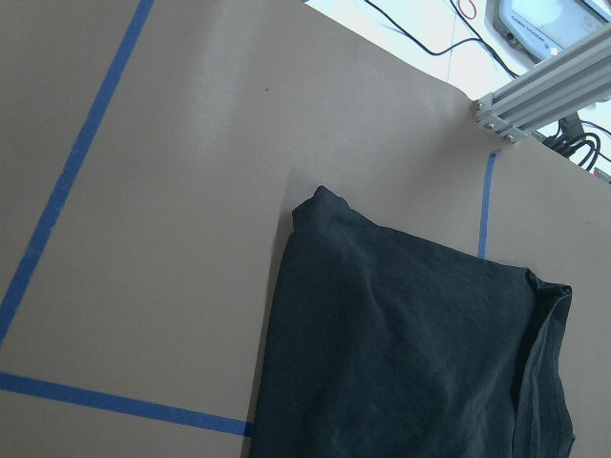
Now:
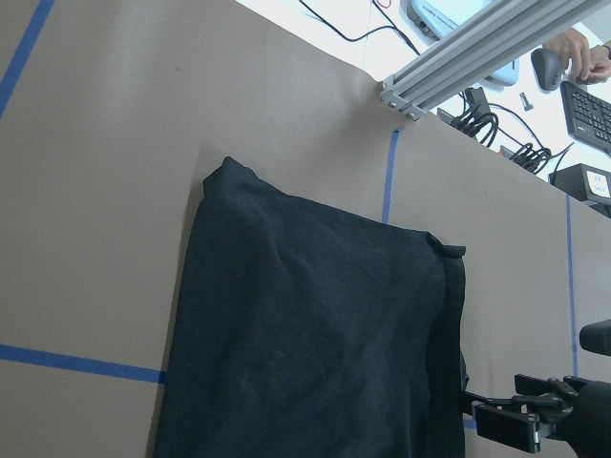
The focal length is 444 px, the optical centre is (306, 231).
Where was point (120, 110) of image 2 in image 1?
[210, 134]
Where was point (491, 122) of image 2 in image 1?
[589, 144]
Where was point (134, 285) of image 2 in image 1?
[220, 326]
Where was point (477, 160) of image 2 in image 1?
[579, 187]
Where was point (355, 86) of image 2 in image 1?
[449, 105]
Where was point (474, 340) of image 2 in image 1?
[579, 392]
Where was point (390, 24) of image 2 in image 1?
[476, 36]
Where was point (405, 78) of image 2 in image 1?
[506, 98]
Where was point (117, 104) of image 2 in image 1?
[207, 128]
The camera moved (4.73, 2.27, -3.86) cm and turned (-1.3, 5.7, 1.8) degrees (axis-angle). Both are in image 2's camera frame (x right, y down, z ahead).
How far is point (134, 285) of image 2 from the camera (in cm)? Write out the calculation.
Match in image 1: (220, 326)
Lens distortion: small
Corrected for the turn = (220, 326) rotated by (1.3, -5.7, -1.8) degrees = (177, 321)
Disparity in x = 177 - 134 = 43 px
Pixels from centre = 177 - 306 = -129 px
Depth = (focal length × move right - pixels from centre × move ahead) / disparity = (444 × 4.73 - (-129) × (-3.86)) / 43 = (2100.12 - 497.94) / 43 = 1602.18 / 43 = 37.3 cm
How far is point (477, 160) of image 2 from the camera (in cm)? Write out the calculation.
Match in image 1: (579, 187)
Lens distortion: small
Corrected for the turn = (579, 187) rotated by (1.3, -5.7, -1.8) degrees = (521, 172)
Disparity in x = 521 - 477 = 44 px
Pixels from centre = 521 - 306 = 215 px
Depth = (focal length × move right - pixels from centre × move ahead) / disparity = (444 × 4.73 - 215 × (-3.86)) / 44 = (2100.12 - (-829.9)) / 44 = 2930.02 / 44 = 66.6 cm
